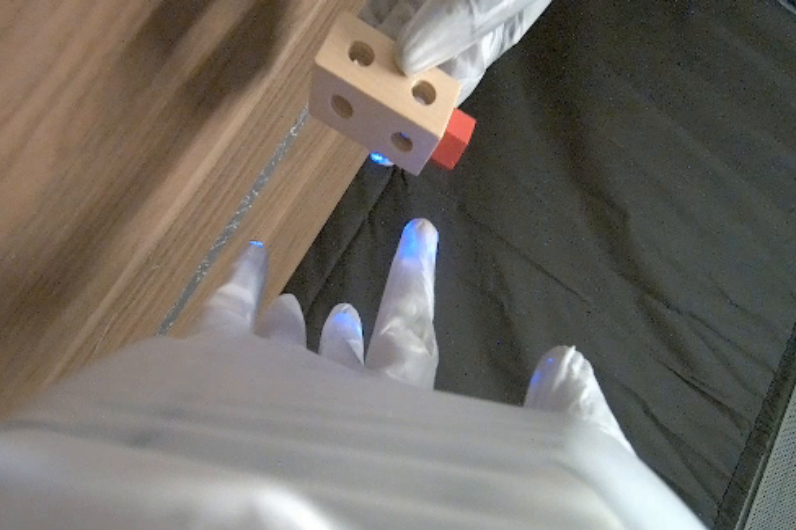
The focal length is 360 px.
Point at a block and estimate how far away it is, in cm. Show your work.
Location: (384, 106)
Opposite edges: (316, 56), (442, 131)
Apparent size = √((442 - 316)² + (131 - 56)²) = 147 px
Real size ≈ 5.8 cm
Depth = focal length · real size / apparent size = 360 · 5.8 / 147 = 14.2 cm
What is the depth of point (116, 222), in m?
0.218
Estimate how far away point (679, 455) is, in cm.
60.4
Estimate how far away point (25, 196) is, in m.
0.165
